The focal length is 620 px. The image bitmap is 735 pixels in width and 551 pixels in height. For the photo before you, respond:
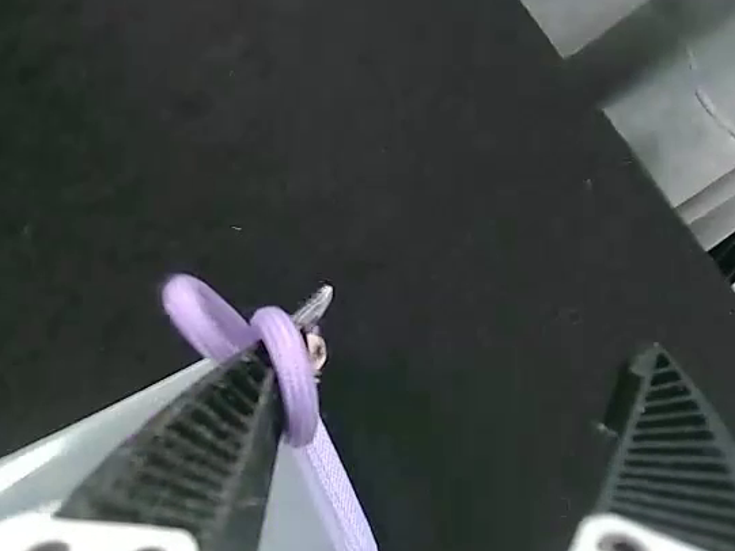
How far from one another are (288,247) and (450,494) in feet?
0.457

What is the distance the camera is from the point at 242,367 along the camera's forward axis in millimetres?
119

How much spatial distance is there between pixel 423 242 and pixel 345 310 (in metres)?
0.057

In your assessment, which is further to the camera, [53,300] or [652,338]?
[652,338]

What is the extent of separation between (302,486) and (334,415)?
0.110ft

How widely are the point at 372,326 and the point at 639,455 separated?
0.208m

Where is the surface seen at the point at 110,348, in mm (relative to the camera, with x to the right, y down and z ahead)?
(-110, 31, 263)

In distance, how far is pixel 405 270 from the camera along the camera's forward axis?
31.4 centimetres

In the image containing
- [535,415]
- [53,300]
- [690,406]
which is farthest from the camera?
[535,415]

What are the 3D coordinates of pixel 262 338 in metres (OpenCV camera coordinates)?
(-0.022, 0.013, 0.128)

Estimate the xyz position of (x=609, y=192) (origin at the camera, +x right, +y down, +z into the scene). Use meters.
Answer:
(0.142, -0.049, 0.364)

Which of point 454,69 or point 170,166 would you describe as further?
point 454,69

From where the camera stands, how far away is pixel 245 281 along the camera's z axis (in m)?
0.286

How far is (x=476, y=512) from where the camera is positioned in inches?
11.60

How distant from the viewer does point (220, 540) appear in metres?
0.083

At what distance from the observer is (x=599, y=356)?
337 millimetres

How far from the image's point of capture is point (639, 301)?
0.353m

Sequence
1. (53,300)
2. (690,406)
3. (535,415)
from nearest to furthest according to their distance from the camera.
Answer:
(690,406), (53,300), (535,415)

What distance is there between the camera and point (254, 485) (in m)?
0.103

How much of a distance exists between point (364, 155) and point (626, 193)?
16.2 centimetres

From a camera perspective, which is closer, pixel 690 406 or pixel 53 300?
pixel 690 406

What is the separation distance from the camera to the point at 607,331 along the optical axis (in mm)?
341

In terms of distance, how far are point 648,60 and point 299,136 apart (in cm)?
37.4
